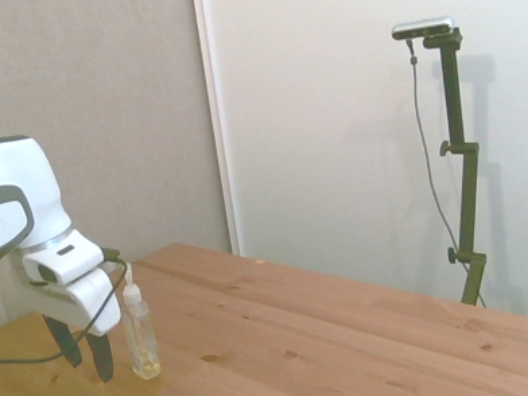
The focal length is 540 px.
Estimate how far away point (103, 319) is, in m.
0.65
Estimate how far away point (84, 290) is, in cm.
63.8
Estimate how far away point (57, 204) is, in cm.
66.8
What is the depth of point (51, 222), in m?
0.66
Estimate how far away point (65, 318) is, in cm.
69.7
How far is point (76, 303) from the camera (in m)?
0.66
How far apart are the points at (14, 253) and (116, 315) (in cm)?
14.5
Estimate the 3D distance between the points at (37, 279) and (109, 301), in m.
0.09
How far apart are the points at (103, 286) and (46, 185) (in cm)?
14.1
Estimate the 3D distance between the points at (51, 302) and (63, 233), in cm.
10.3
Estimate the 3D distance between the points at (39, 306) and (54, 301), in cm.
5.4
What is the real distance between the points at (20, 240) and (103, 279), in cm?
10.7
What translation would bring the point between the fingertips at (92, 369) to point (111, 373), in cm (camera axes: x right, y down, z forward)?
3.5, -0.6, -3.2
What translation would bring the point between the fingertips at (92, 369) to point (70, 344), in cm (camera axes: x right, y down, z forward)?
-3.6, -3.1, 1.7
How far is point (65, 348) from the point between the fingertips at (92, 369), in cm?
5.1
